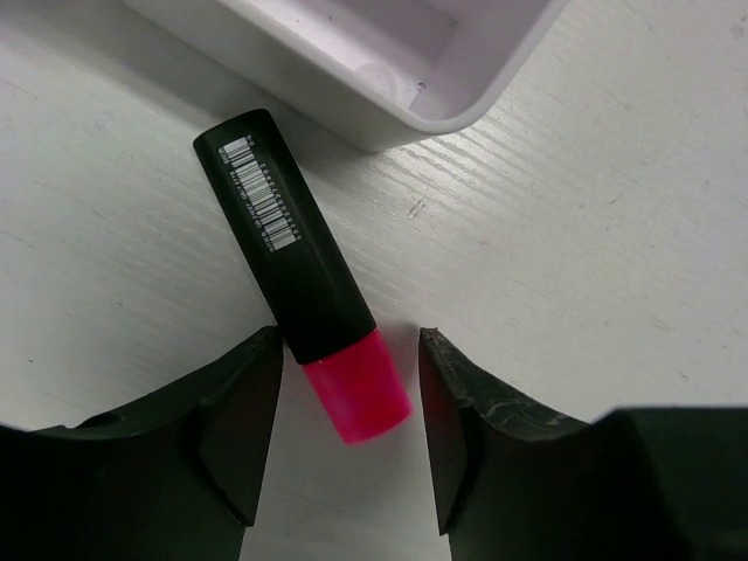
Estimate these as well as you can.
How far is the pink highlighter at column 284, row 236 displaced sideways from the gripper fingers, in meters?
0.02 meters left
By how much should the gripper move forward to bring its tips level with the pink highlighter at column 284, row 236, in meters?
roughly 0.01 meters
